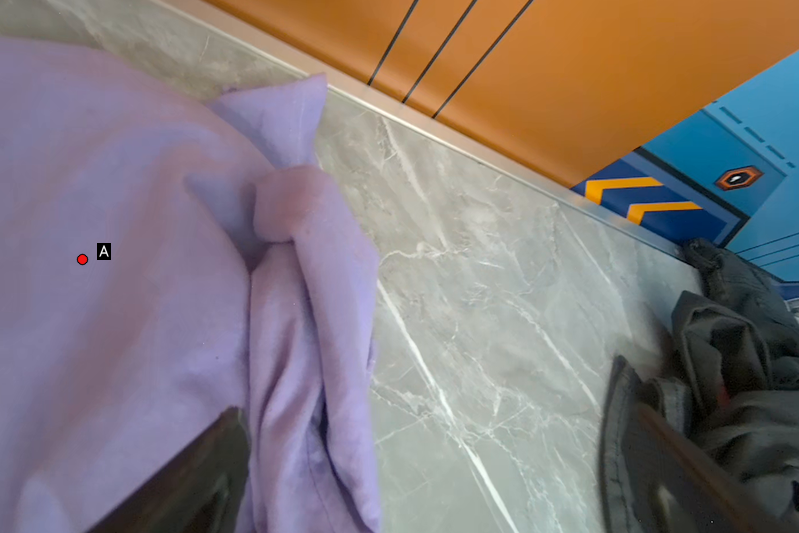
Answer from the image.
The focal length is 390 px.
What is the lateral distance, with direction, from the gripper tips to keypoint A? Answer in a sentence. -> The off-center distance of keypoint A from the gripper centerline is 15.8 centimeters to the left.
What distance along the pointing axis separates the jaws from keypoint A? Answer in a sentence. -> Looking down the gripper's axis, the fingertips are behind keypoint A by 8.5 centimeters.
